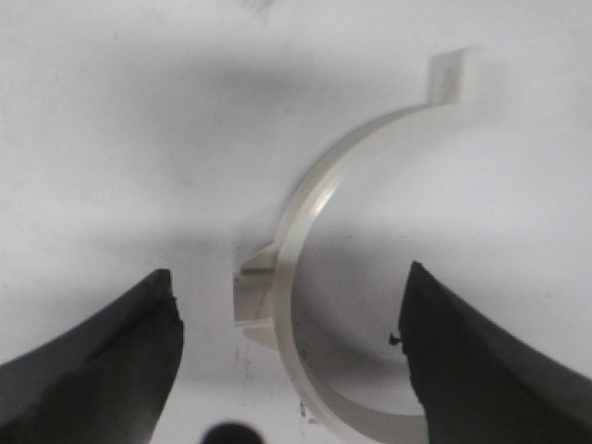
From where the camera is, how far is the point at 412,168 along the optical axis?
0.152 meters

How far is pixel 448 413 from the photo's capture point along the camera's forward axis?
0.307ft

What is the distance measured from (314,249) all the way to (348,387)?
0.052 metres

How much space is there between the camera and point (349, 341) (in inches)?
6.23

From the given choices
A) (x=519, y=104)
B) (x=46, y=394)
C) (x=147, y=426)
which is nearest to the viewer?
(x=46, y=394)

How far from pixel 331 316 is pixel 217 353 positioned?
4.0 centimetres

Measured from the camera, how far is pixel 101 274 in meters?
0.142

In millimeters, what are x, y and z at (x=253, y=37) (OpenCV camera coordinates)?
(-13, -49, 137)

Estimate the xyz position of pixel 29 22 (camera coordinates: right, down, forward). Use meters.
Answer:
(-0.074, -0.050, 0.126)

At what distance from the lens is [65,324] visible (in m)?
0.143

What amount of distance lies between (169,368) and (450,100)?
11.6cm

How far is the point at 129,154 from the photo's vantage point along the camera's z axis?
0.451ft

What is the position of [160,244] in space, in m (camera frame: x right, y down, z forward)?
(-0.043, 0.014, 0.144)

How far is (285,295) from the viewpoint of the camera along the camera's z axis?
0.448ft

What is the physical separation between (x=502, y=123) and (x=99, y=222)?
5.29 inches

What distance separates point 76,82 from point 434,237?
123mm

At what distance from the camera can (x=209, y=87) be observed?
13.7cm

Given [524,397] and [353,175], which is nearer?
[524,397]

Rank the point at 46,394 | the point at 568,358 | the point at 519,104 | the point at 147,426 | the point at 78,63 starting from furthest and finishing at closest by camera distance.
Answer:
the point at 568,358
the point at 519,104
the point at 78,63
the point at 147,426
the point at 46,394

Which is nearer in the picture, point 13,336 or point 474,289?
point 13,336

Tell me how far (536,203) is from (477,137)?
1.32 inches

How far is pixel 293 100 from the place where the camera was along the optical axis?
0.142 meters

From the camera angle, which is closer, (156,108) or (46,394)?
(46,394)
